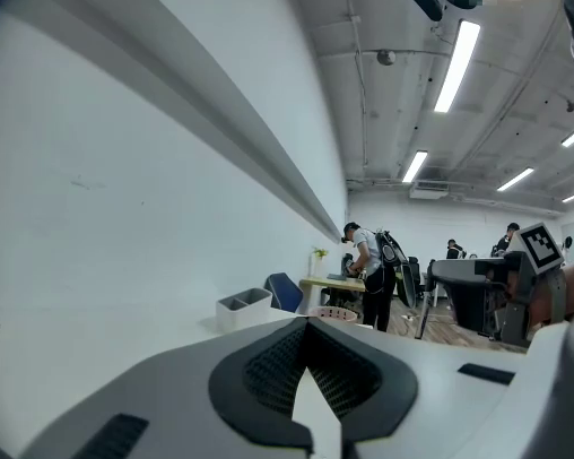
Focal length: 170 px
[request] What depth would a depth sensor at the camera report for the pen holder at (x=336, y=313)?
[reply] 31.3 centimetres
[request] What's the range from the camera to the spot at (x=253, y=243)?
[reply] 95.3 centimetres
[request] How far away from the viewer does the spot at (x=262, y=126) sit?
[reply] 69.6 centimetres
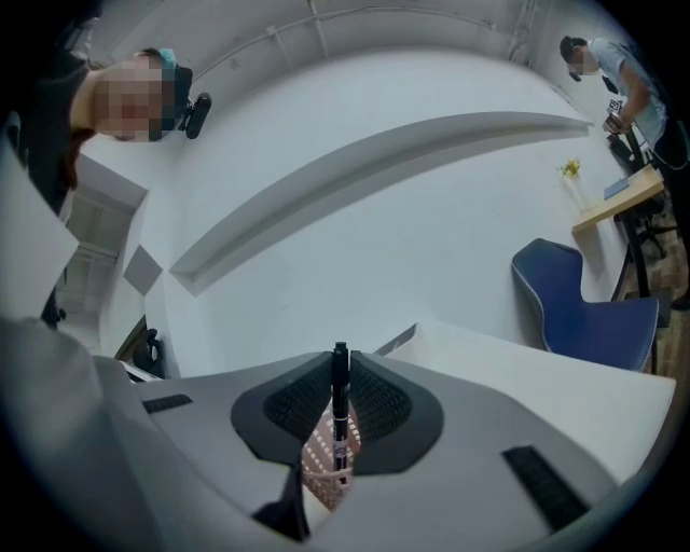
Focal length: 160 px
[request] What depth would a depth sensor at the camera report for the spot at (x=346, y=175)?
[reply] 71.4 centimetres
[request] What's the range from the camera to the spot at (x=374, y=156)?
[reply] 66.5 centimetres
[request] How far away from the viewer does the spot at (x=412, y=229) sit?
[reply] 62.4 centimetres
